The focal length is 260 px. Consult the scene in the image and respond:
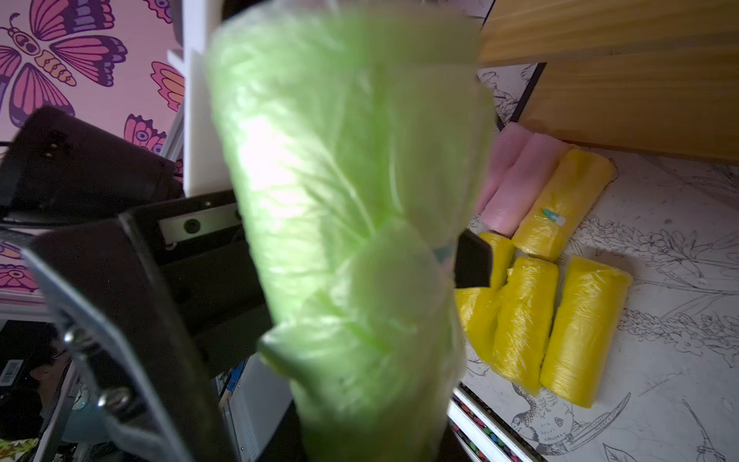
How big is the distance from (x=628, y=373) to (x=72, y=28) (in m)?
0.929

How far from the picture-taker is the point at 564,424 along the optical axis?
29.9 cm

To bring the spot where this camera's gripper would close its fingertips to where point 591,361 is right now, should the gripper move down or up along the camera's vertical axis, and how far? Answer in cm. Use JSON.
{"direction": "down", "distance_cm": 8.1}

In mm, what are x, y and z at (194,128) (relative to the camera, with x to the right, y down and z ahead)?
(-65, -36, 101)

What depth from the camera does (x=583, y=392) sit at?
0.269 metres

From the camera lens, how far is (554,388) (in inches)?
11.15

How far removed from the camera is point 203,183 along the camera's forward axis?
0.115 meters

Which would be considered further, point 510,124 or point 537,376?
point 510,124

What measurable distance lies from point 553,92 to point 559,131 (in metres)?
0.067

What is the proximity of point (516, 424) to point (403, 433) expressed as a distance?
1.234 ft

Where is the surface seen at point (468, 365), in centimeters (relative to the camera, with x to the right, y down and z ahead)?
(15.8, 19.2, 38.5)

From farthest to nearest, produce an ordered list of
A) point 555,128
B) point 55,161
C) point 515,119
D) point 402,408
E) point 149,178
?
1. point 515,119
2. point 555,128
3. point 149,178
4. point 55,161
5. point 402,408

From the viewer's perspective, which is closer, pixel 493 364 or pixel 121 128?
pixel 493 364

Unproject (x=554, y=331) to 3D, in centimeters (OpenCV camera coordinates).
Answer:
(22.4, 11.4, 30.3)

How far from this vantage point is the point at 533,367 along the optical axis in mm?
301

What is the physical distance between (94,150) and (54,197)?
27 mm

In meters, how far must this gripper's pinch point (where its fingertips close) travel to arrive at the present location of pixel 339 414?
0.036

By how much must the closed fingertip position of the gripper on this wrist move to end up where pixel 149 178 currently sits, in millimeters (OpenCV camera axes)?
(-122, -76, 52)

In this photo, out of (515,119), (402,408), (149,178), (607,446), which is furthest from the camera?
(515,119)

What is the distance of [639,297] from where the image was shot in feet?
0.942

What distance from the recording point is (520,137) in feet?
1.273

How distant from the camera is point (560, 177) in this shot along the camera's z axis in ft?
1.095

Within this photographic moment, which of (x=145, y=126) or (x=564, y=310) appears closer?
(x=564, y=310)

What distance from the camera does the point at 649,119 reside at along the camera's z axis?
0.315 m

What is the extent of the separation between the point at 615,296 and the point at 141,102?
813 mm

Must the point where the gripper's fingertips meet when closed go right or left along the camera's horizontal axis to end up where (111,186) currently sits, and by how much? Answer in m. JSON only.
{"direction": "left", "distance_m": 0.132}

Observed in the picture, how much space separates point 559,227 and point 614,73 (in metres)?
0.222
